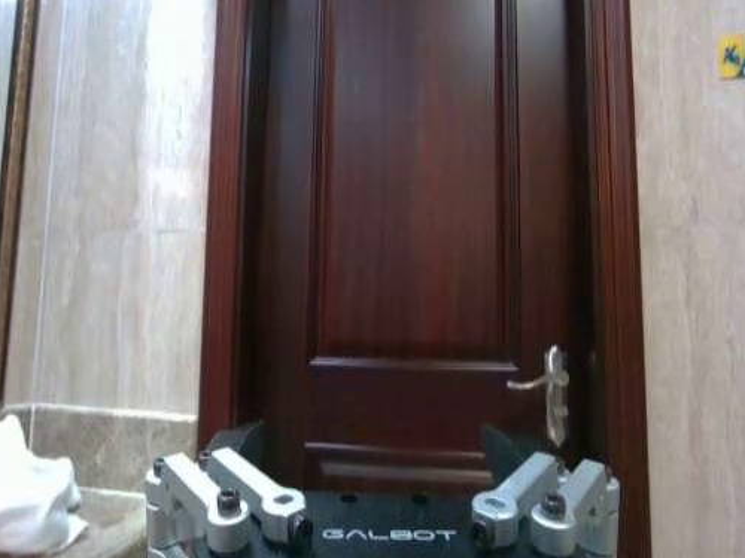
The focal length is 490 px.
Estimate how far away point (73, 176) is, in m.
1.02
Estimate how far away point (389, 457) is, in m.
0.96
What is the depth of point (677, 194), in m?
0.85
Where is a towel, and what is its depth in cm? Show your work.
Pixel: (2, 496)
Opposite edges: (4, 418), (4, 554)
Span in the image = 554 - 418 = 136 px
Actual span ≈ 17.9 cm
Depth = focal length · actual span / span in the image = 490 · 17.9 / 136 = 64.5 cm
